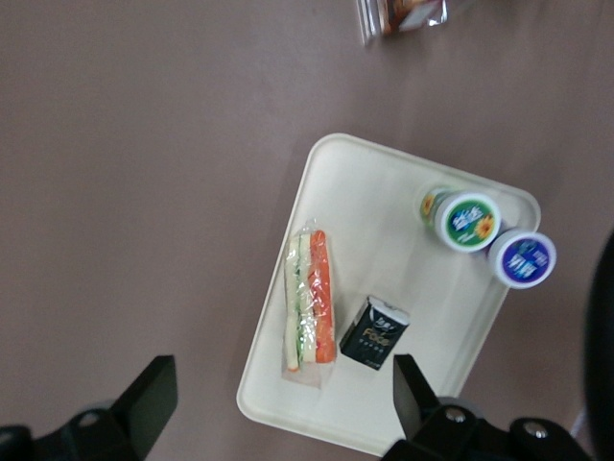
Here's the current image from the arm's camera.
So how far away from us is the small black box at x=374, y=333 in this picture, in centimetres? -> 42.6 cm
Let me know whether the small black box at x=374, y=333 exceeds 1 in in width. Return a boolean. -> true
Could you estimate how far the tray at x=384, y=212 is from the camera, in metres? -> 0.421 m
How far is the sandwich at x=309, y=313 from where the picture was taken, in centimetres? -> 37.7 cm
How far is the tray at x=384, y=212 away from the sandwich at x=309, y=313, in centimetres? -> 14.2 cm
